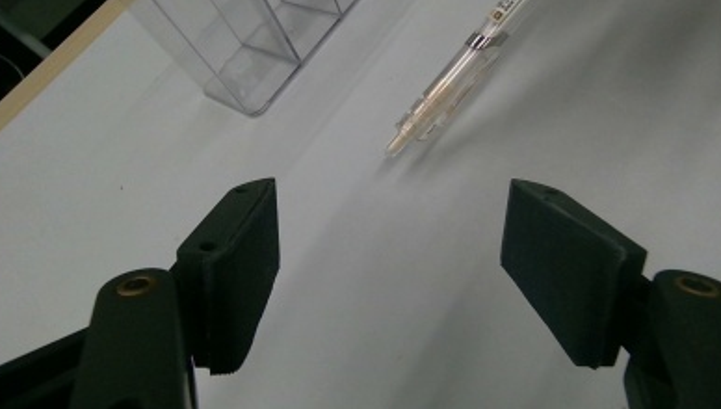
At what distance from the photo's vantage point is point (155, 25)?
197 mm

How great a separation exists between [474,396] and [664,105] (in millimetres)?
139

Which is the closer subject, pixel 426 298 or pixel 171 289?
pixel 171 289

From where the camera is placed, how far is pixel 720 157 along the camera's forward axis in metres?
0.147

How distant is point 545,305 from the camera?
0.090 metres

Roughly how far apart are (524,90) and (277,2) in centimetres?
13.2

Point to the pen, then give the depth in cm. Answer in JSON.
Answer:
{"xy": [456, 69], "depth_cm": 16.5}

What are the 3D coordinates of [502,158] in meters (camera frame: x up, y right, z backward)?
(0.020, 0.062, -0.174)

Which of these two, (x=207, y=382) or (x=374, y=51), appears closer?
(x=207, y=382)

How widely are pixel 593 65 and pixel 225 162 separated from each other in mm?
190

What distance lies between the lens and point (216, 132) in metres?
0.239

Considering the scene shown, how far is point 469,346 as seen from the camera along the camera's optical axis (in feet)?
0.477

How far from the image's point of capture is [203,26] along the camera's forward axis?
185 mm

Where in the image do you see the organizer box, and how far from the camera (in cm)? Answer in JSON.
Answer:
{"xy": [251, 38], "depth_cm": 20.6}

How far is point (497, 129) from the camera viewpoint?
18.1 centimetres

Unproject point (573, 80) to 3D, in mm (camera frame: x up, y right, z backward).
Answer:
(56, 96, -180)

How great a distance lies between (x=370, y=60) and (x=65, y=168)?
0.215 metres

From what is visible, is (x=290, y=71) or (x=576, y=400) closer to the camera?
(x=576, y=400)

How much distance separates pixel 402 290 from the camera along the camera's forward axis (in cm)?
16.2
